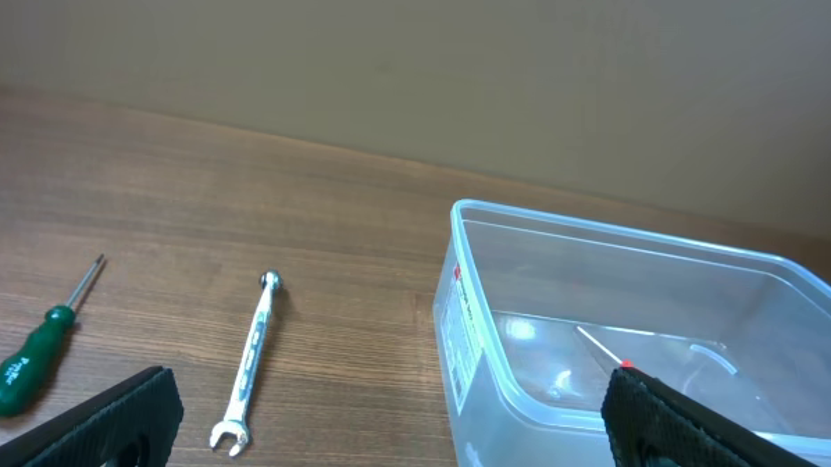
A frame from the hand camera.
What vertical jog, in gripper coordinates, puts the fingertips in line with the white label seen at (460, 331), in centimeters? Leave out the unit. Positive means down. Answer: 10.2
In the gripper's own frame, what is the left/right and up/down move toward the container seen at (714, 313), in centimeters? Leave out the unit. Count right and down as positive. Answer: 28.4, 17.0
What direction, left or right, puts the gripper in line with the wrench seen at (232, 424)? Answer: left
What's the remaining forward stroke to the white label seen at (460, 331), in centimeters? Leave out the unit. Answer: 14.5
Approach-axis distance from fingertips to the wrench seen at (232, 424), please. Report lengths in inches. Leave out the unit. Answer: 4.1
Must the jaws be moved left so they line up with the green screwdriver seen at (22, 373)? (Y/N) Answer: Y.
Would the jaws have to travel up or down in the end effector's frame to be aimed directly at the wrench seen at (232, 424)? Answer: down
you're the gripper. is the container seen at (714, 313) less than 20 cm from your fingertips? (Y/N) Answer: N.
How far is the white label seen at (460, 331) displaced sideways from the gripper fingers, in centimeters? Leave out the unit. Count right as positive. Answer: 3.9
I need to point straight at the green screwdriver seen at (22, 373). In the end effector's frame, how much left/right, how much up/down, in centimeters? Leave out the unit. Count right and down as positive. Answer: -20.0, 10.3
